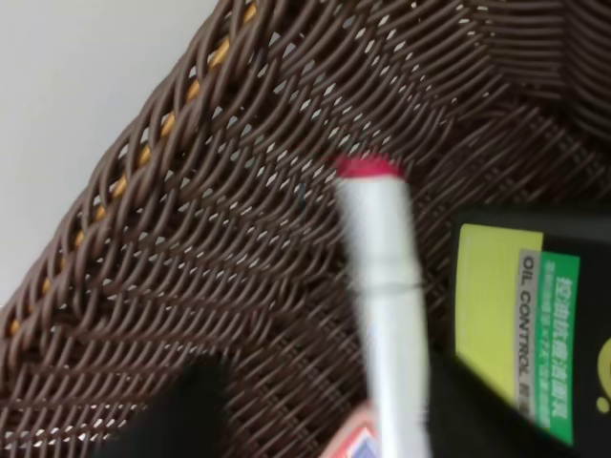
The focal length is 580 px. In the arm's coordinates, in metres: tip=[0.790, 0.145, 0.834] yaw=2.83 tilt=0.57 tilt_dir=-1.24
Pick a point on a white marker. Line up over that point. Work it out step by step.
White marker: at (382, 287)
Spot straight below the gripper: (386, 340)
Gap right in the image ≈ -0.002 m
Gap up in the image ≈ 0.015 m
Image right, in the arm's axes = (cos(yaw), sin(yaw)) = (cos(2.83), sin(2.83)) = (-0.952, 0.307)
Image up, in the arm's axes = (-sin(yaw), cos(yaw)) = (-0.307, -0.952)
Move = gap right × image right + gap up × image up = -0.002 × (-0.952, 0.307) + 0.015 × (-0.307, -0.952) = (-0.003, -0.015) m
New position = tip + move = (0.790, 0.145) + (-0.003, -0.015) = (0.787, 0.130) m
Length of the move = √((-0.003)² + (-0.015)²) = 0.015 m
Already lined up (within 0.02 m)? 0.015 < 0.02, so yes
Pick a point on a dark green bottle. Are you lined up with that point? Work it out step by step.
Dark green bottle: at (535, 344)
Spot straight below the gripper: (386, 340)
Gap right in the image ≈ 0.041 m
Gap up in the image ≈ 0.005 m
Image right, in the arm's axes = (cos(yaw), sin(yaw)) = (cos(2.83), sin(2.83)) = (-0.952, 0.307)
Image up, in the arm's axes = (-sin(yaw), cos(yaw)) = (-0.307, -0.952)
Move = gap right × image right + gap up × image up = 0.041 × (-0.952, 0.307) + 0.005 × (-0.307, -0.952) = (-0.041, 0.008) m
New position = tip + move = (0.790, 0.145) + (-0.041, 0.008) = (0.749, 0.153) m
Length of the move = √((-0.041)² + 0.008²) = 0.042 m
Lined up (within 0.02 m)? 0.042 ≥ 0.02, so no
